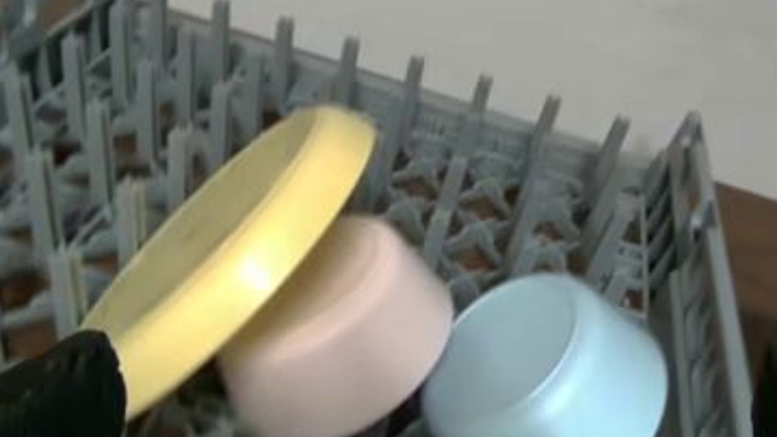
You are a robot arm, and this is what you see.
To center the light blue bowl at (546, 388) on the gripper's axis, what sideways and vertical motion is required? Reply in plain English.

Approximately 0.049 m right and 0.154 m down.

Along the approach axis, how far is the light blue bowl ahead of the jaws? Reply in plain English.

Still 0.144 m.

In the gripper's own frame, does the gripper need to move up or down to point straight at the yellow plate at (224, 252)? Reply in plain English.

Move down.

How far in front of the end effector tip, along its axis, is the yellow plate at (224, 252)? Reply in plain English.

Approx. 0.141 m.

